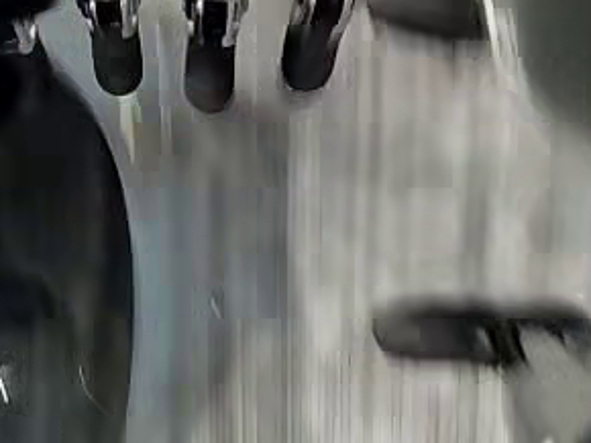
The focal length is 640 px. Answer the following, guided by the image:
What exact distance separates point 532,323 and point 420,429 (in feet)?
0.517

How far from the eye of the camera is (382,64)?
2.041ft

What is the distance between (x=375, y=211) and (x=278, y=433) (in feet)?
0.893

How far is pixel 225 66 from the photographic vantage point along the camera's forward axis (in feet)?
0.585

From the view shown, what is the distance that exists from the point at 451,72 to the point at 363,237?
0.574 feet

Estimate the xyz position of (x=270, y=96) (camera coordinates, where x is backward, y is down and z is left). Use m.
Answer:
(-0.631, -0.122, 0.025)

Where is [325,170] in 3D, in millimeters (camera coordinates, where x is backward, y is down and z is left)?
(-651, -51, -27)

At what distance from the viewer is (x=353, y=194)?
0.657m

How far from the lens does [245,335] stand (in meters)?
0.702

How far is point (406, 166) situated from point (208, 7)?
51.8 centimetres

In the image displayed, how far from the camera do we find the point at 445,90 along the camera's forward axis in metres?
0.627

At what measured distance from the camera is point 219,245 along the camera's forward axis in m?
0.674

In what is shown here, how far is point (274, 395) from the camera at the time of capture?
720 millimetres

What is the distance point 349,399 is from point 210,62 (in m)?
0.598

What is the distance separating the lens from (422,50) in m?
0.617

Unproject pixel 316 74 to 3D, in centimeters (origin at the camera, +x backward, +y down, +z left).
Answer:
(-16.5, -3.7, -0.5)

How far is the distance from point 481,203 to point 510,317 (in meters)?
0.118

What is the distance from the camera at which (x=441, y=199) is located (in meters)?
0.657
